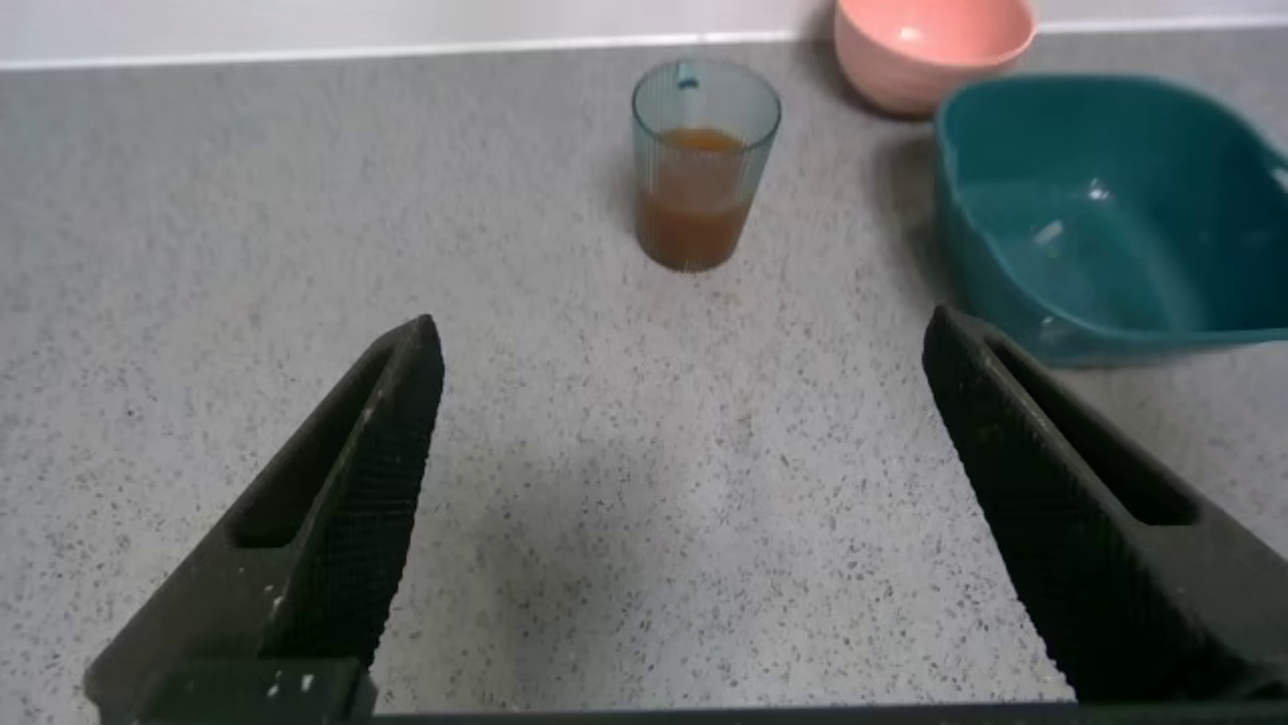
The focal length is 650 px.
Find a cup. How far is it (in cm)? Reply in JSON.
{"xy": [703, 156], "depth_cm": 34.8}
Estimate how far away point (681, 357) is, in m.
0.40
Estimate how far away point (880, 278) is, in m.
0.44
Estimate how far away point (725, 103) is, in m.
0.39
